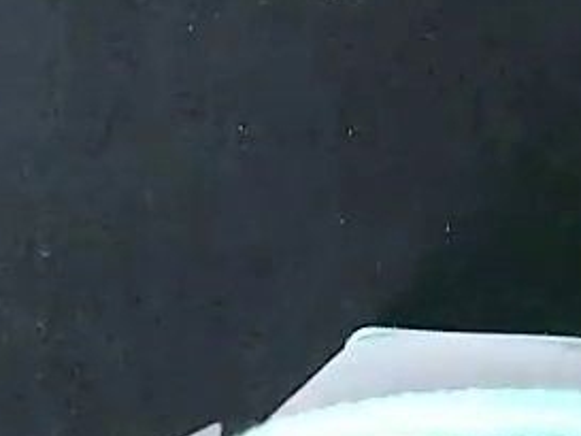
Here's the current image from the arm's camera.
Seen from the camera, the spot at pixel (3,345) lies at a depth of 26.8 centimeters.
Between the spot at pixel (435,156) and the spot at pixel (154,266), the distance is 8.1 centimeters.
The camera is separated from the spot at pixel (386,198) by 25.9 centimeters.
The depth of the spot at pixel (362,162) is 26.0 centimeters.
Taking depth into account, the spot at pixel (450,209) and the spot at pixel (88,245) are 9.9 centimeters apart.
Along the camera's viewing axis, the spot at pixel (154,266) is 26.4 centimeters out.
